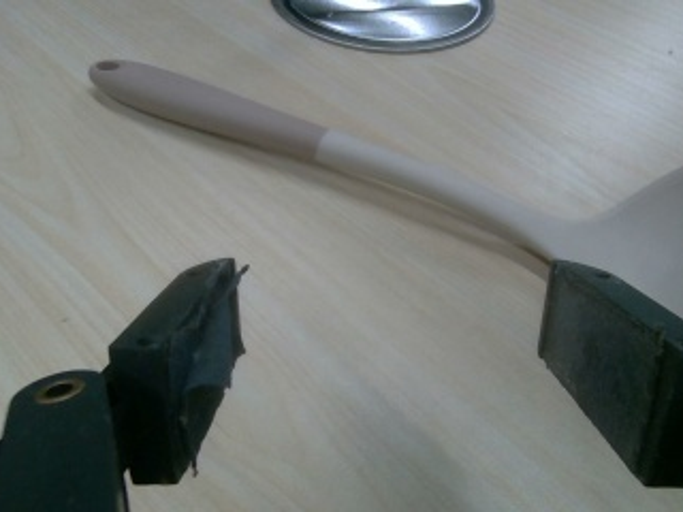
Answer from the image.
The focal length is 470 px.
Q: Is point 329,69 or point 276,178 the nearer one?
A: Pretty sure it's point 276,178.
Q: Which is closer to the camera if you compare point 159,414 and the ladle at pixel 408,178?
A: Point 159,414, it seems.
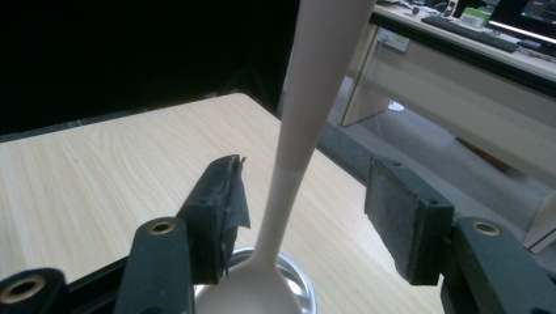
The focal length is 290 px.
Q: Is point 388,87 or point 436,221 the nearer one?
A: Pretty sure it's point 436,221.
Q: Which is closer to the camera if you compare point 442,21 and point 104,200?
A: Point 104,200, it seems.
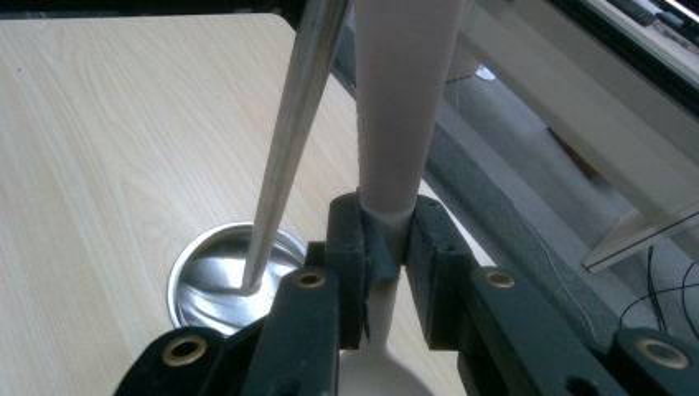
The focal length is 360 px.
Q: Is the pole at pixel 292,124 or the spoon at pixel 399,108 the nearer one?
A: Pretty sure it's the spoon.
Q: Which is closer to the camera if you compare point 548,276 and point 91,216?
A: Point 91,216, it seems.
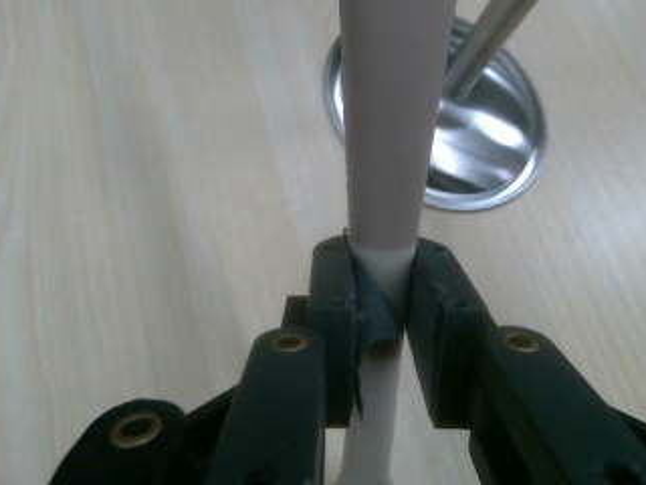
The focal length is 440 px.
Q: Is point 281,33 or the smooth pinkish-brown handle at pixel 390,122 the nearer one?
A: Pretty sure it's the smooth pinkish-brown handle at pixel 390,122.
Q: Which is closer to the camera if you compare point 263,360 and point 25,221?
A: Point 263,360, it seems.
